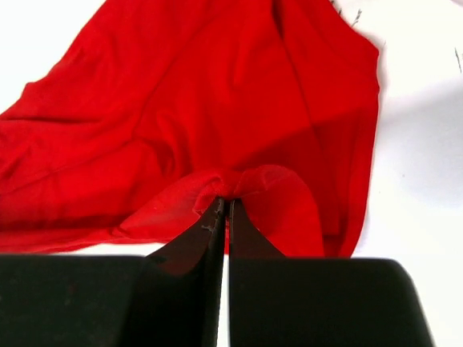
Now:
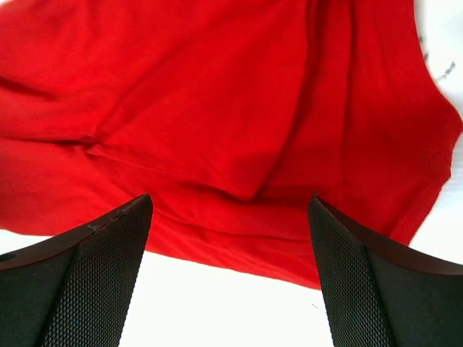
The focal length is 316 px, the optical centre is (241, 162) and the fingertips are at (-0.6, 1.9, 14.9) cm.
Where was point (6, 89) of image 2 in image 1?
[64, 124]
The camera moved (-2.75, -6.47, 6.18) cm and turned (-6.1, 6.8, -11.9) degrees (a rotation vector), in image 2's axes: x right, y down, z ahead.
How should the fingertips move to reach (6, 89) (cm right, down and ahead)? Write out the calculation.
Match in image 1: (64, 124)
Lens distortion: small
Corrected for the turn = (64, 124) rotated by (6.1, -6.8, 11.9) degrees = (23, 41)
Shift in y = 41 - 89 = -48 px
Pixels from centre = 41 - 162 = -121 px
Depth = (focal length * move down - pixels from centre * move ahead) / shift = (316 * (-6.47) - (-121) * 6.18) / (-48) = (-2044.52 - (-747.78)) / (-48) = -1296.74 / (-48) = 27.0 cm
Right of the camera ~ -20.4 cm
Down from the camera ~ -6.4 cm
Offset = (right, down, depth) - fingertips = (-20.4, -6.4, 27.0) - (-0.6, 1.9, 14.9) = (-19.8, -8.3, 12.1) cm
Between the fingers? no
